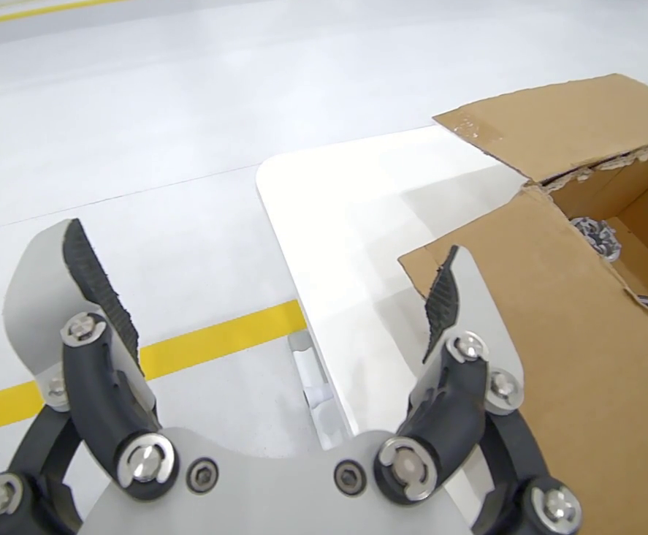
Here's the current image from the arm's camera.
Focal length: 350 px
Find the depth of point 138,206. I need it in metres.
1.175 m
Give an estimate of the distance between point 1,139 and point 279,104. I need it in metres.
1.229 m
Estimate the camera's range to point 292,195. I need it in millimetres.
442 mm
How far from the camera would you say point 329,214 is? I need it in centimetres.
43.6 cm
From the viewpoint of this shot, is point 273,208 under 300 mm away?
no
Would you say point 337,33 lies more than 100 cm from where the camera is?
yes
